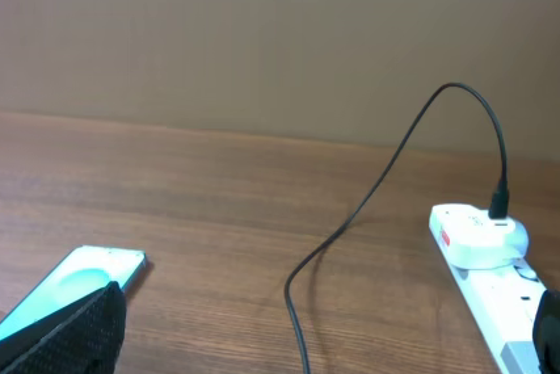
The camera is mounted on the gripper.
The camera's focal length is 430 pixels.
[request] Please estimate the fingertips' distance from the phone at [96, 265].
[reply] About 33.4 centimeters
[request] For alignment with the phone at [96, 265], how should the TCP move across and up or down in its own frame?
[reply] 19.9 centimeters to the left, 16.4 centimeters down
